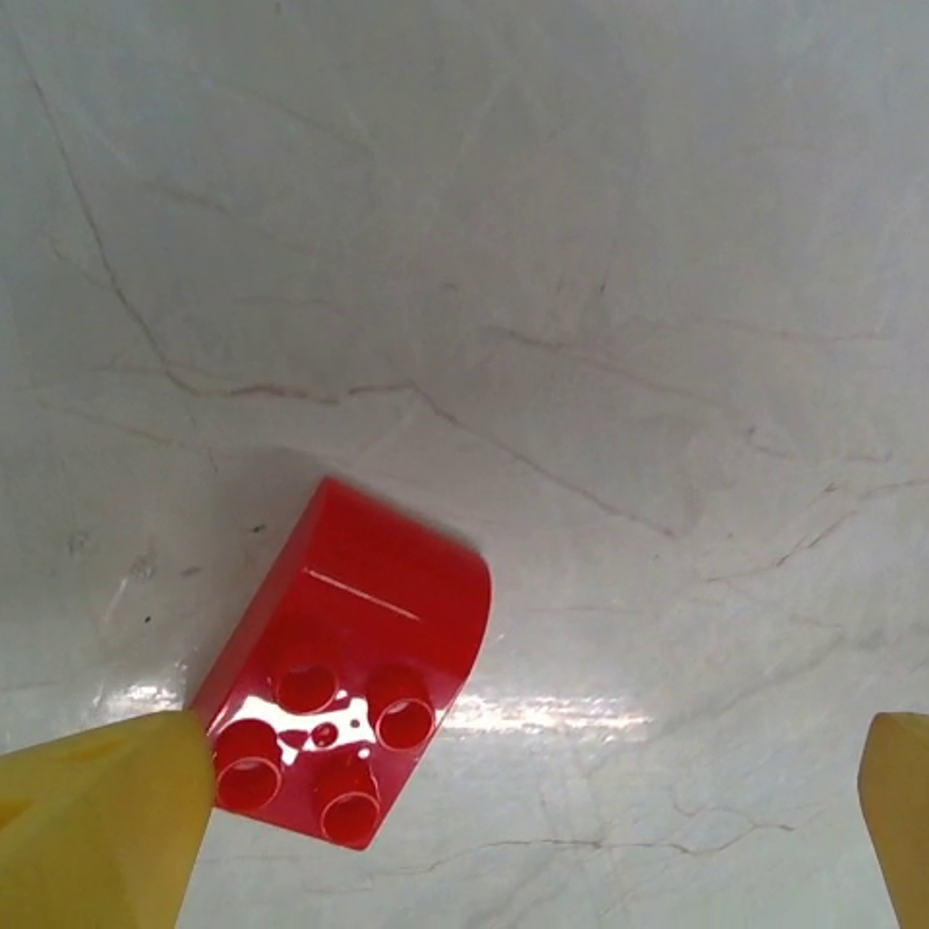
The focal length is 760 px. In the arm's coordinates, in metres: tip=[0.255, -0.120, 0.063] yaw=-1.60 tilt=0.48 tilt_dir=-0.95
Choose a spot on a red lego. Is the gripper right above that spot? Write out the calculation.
Red lego: pixel (345, 693)
Spot straight below the gripper: (467, 666)
Offset right in the picture ≈ -0.018 m
Offset up in the picture ≈ -0.001 m
Picture right, in the arm's axes = (cos(yaw), sin(yaw)) = (cos(-1.60), sin(-1.60)) = (-0.029, -1.000)
Picture up, in the arm's axes = (-sin(yaw), cos(yaw)) = (1.000, -0.029)
Move = offset right × picture right + offset up × picture up = -0.018 × (-0.029, -1.000) + (-0.001) × (1.000, -0.029) = (0.000, 0.018) m
Goal = tip + move = (0.255, -0.120) + (0.000, 0.018) = (0.255, -0.102) m
Length of the move = √(0.000² + 0.018²) = 0.018 m
Lined up (within 0.02 m)? 0.018 < 0.02, so yes
